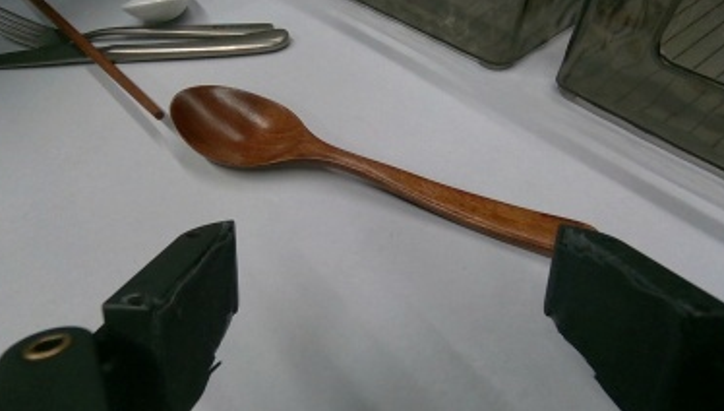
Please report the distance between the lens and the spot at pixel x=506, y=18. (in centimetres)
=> ~20.2 centimetres
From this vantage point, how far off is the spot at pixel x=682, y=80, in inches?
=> ~6.3 inches
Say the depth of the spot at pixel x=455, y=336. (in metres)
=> ~0.133 metres
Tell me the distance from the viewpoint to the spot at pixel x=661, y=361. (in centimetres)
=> ~6.5 centimetres
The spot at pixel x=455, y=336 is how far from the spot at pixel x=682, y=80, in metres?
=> ~0.129 metres
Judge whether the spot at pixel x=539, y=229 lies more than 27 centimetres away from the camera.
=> no
